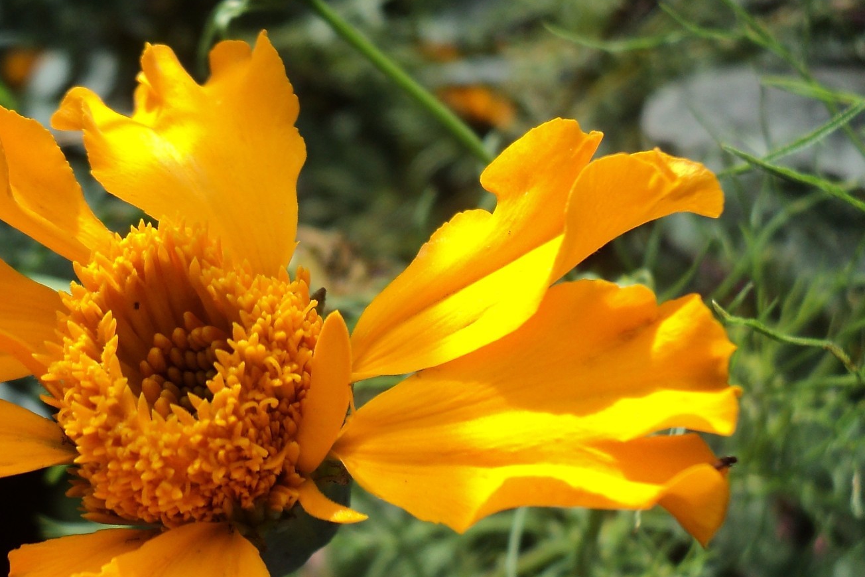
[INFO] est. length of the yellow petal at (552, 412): 21 millimetres
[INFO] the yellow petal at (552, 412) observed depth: 83 millimetres
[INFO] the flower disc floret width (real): 15 millimetres
